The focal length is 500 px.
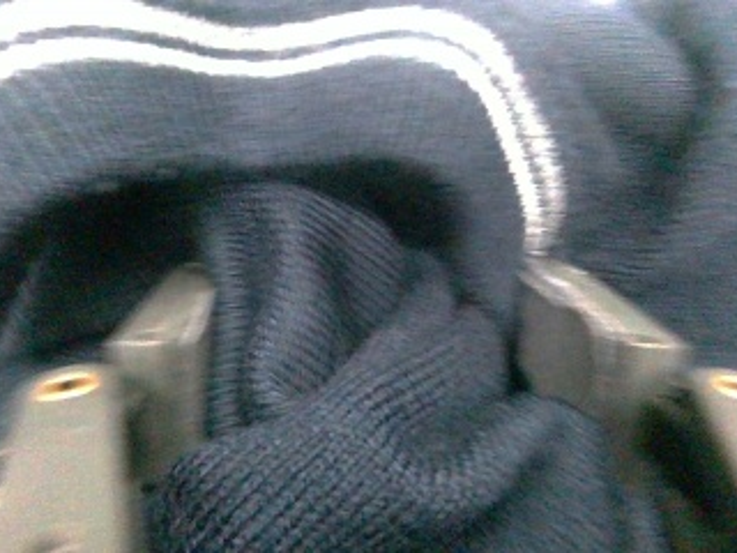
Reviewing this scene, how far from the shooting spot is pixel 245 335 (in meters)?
0.09

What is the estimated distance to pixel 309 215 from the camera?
0.10m

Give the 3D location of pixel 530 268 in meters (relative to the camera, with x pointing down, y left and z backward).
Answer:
(-0.002, -0.038, -0.122)

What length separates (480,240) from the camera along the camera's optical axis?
118 millimetres

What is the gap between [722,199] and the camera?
0.14m

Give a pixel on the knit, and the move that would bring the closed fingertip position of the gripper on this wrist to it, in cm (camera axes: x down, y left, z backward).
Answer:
[353, 381], offset (1.2, 0.3, 2.6)

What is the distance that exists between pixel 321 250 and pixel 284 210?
0.01m

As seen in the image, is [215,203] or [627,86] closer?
[215,203]

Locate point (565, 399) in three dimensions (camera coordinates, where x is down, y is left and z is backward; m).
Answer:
(0.023, -0.037, -0.097)

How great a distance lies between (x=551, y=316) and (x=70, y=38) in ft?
0.34

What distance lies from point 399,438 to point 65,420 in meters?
0.05

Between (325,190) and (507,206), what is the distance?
4.4cm

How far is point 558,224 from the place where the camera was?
5.07 inches

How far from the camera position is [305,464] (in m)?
0.08

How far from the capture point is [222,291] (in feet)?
0.31

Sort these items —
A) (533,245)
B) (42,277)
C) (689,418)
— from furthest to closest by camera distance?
(533,245) → (42,277) → (689,418)

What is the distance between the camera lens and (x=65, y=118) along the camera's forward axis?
8.8 cm
